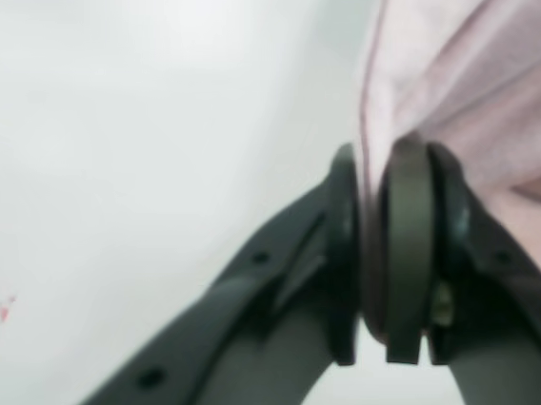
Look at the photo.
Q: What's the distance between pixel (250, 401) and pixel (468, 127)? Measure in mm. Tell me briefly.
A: Close to 88 mm.
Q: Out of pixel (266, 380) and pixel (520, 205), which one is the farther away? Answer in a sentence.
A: Pixel (520, 205) is further.
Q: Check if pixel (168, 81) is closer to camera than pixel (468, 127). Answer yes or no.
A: no
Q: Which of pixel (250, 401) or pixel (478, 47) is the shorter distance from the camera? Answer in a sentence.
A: That would be pixel (250, 401).
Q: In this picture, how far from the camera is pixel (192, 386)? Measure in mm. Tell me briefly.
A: Around 64 mm.
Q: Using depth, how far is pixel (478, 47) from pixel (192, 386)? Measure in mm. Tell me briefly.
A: Approximately 100 mm.
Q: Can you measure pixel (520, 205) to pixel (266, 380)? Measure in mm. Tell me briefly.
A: About 98 mm apart.
